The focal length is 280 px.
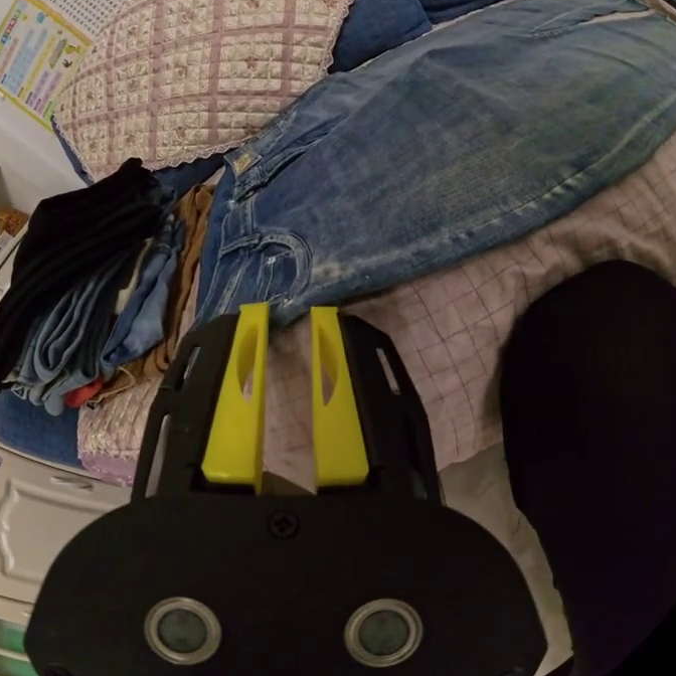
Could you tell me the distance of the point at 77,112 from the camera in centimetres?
52.4

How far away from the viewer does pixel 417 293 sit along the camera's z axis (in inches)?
10.19

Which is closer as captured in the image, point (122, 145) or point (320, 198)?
point (320, 198)

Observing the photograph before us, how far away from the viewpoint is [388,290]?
27.0 cm

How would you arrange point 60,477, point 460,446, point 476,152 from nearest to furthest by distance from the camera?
1. point 476,152
2. point 460,446
3. point 60,477

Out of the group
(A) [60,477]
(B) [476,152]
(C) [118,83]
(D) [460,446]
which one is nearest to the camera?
(B) [476,152]

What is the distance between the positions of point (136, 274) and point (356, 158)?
1.553 feet

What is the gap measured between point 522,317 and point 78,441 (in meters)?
0.993

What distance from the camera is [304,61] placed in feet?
1.732

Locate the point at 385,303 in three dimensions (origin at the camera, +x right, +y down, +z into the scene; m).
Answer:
(0.046, -0.032, 0.269)

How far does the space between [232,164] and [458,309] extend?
2.414ft

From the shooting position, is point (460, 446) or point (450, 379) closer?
point (450, 379)

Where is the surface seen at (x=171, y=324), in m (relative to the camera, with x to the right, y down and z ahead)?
(-0.302, -0.020, 0.457)

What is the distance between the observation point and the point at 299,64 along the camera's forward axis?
0.533 m

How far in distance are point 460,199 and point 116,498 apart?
5.301 ft

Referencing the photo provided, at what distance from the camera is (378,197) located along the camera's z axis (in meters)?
0.299

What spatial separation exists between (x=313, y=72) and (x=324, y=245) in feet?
2.135

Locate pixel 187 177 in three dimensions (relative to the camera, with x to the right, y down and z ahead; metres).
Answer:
(-0.467, -0.509, 0.719)

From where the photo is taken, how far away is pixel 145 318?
1.360 feet

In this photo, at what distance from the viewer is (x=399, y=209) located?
27.7 centimetres

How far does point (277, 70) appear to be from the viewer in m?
0.538

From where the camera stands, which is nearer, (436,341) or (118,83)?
(436,341)

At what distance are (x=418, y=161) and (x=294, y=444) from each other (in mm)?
348
